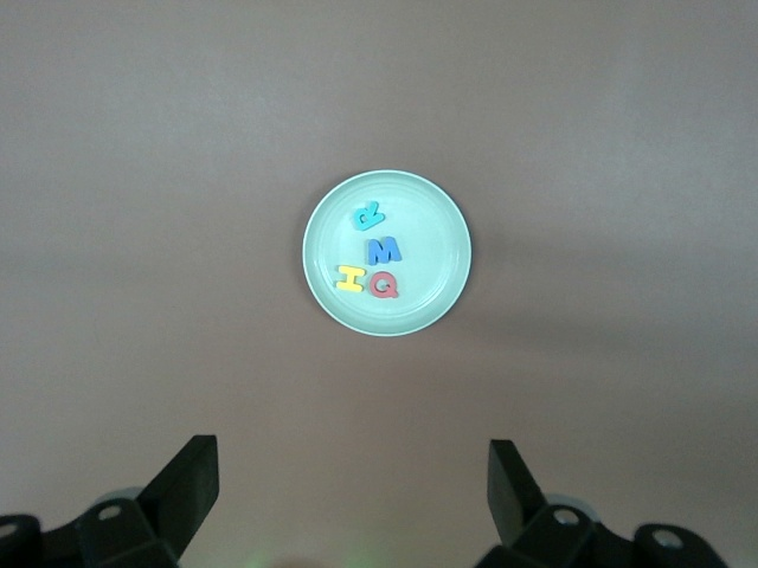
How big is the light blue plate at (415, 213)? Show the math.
Physical span: about 19.9 cm
Edges: (303, 253), (470, 253)
Span in the image = 470 - 303 = 167 px
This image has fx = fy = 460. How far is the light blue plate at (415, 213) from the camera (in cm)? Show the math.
Distance = focal length * physical span / span in the image = 460 * 19.9 / 167 = 54.8 cm
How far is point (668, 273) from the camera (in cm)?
57.8
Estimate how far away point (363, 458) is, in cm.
63.8
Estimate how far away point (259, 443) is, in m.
0.632
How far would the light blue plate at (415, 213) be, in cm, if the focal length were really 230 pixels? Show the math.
Distance = focal length * physical span / span in the image = 230 * 19.9 / 167 = 27.4 cm
